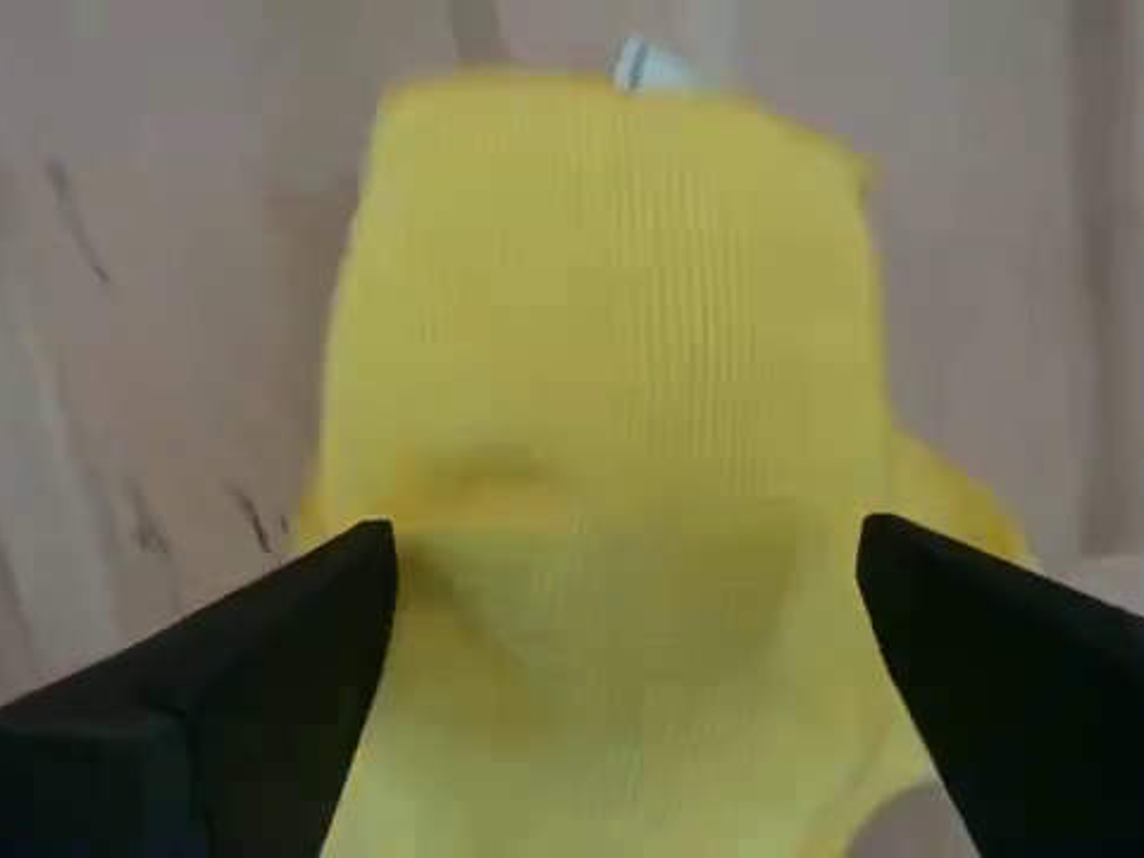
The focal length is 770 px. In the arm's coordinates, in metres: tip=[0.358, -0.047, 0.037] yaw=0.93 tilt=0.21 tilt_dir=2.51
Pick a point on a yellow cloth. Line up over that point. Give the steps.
Yellow cloth: at (611, 432)
Where the gripper would land: (641, 559)
Error right in the image ≈ -0.005 m
Error up in the image ≈ 0.018 m
Image right, in the arm's axes = (cos(yaw), sin(yaw)) = (cos(0.93), sin(0.93)) = (0.598, 0.802)
Image up, in the arm's axes = (-sin(yaw), cos(yaw)) = (-0.802, 0.598)
Move = error right × image right + error up × image up = -0.005 × (0.598, 0.802) + 0.018 × (-0.802, 0.598) = (-0.017, 0.007) m
New position = tip + move = (0.358, -0.047) + (-0.017, 0.007) = (0.341, -0.040) m
Length of the move = √((-0.017)² + 0.007²) = 0.018 m
Lined up to begin with (within 0.02 m)? 0.018 < 0.02, so yes
